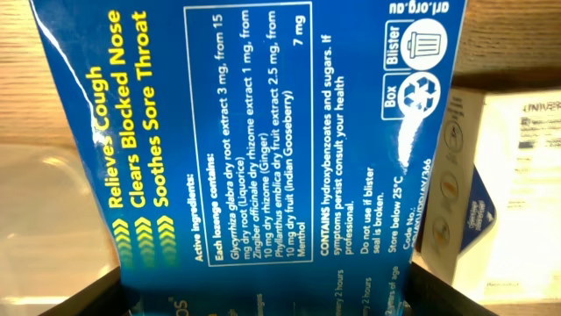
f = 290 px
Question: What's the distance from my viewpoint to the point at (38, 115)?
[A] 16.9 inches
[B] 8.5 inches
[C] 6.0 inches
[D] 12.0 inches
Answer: C

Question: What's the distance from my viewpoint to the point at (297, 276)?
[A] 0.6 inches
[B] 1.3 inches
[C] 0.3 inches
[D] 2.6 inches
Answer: D

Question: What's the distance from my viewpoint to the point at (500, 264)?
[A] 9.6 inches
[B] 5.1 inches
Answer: B

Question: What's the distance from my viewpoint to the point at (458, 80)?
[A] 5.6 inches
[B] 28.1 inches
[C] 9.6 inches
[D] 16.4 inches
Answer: A

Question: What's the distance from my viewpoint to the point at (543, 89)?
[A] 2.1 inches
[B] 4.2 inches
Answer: B

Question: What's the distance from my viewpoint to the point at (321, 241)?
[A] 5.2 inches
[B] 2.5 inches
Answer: B

